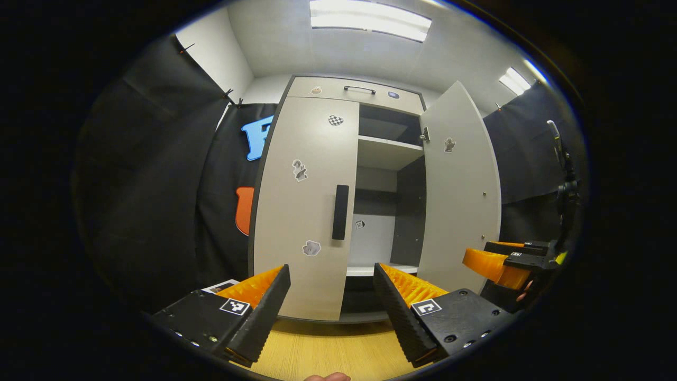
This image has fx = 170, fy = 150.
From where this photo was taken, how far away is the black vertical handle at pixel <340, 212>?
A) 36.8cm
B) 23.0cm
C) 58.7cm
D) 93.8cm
A
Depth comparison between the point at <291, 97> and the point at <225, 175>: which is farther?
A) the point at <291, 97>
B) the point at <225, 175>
B
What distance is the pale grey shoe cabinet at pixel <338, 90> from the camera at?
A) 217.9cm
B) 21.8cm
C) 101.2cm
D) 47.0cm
D
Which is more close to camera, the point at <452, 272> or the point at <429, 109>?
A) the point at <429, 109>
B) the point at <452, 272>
B
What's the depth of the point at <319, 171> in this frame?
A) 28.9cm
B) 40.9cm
B
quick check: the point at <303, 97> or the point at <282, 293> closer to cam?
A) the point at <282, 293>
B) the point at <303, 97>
A
